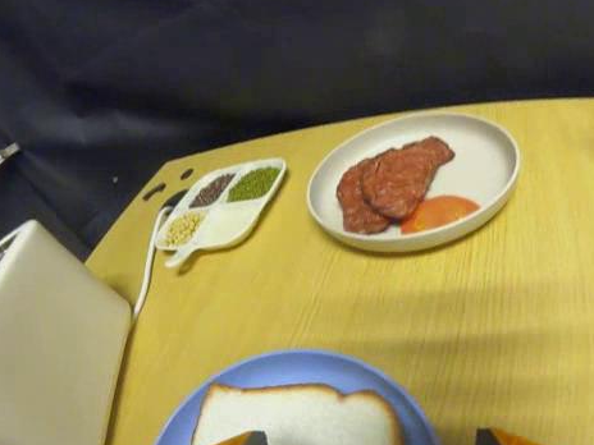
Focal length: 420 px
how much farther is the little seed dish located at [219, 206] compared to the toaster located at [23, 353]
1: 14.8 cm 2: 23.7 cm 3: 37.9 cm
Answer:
2: 23.7 cm
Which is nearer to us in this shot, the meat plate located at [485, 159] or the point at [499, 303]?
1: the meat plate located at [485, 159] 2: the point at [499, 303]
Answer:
2: the point at [499, 303]
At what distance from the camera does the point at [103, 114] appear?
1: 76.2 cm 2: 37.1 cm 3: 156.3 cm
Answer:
1: 76.2 cm
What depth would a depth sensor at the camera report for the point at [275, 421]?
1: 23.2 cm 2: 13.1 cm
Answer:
1: 23.2 cm
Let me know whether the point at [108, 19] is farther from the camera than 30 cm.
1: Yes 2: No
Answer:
1: Yes
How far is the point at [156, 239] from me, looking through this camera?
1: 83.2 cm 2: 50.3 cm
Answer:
2: 50.3 cm
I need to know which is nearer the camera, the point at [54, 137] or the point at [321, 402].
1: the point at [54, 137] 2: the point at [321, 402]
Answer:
2: the point at [321, 402]
